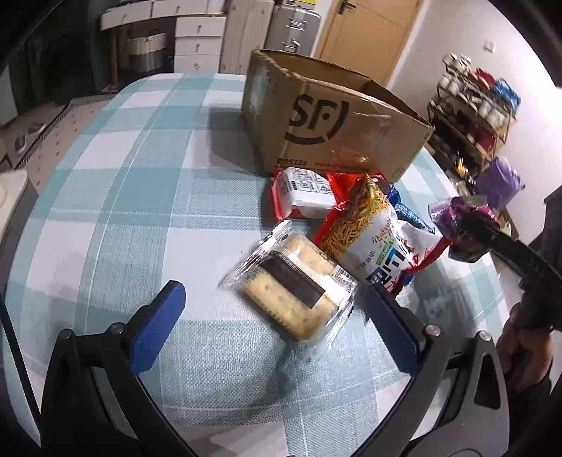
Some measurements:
- Where in the image do you see a cracker pack, and how far from the camera (in mm)?
- (292, 281), 168 millimetres
- distance from camera to the spot at (254, 224)?
- 228 millimetres
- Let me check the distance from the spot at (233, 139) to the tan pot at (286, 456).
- I don't see the tan pot anywhere in the frame.
- Which is further off, the spot at (376, 180) or the spot at (139, 237)?
- the spot at (376, 180)
